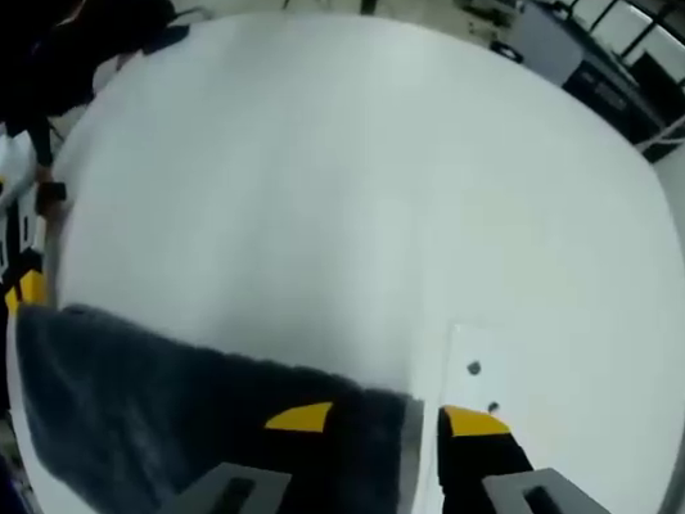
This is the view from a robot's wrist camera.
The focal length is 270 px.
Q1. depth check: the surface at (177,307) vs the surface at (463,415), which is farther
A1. The surface at (177,307)

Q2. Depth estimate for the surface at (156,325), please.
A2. 15.2cm

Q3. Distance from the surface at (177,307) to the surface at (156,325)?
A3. 2.3cm

